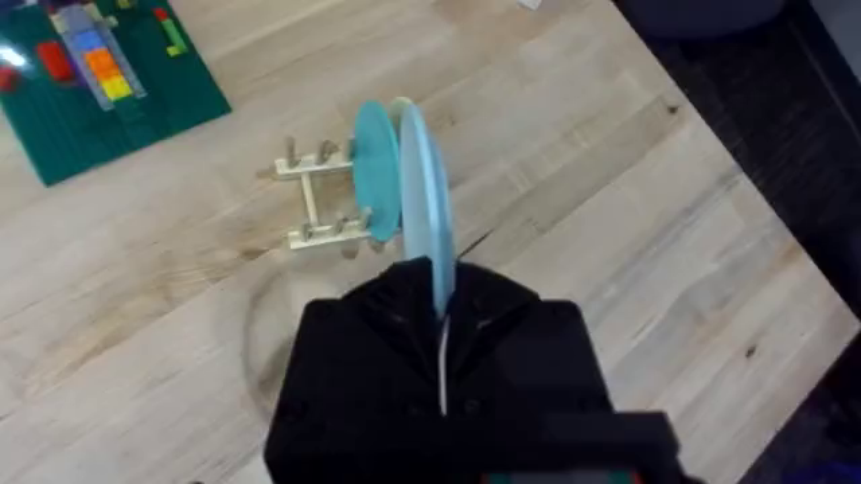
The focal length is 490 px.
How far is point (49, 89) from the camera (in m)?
0.416
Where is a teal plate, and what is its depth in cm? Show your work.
Location: (374, 171)
Edges: (371, 101), (378, 240)
Apparent size = √((378 − 371)² + (240 − 101)²) = 139 px
Real size ≈ 11.4 cm
Distance from the camera = focal length × real size / apparent size = 490 × 11.4 / 139 = 40.2 cm
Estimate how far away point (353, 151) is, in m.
0.449
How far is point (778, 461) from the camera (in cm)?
151.3
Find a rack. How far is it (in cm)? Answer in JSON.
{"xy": [312, 198], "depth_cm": 44.4}
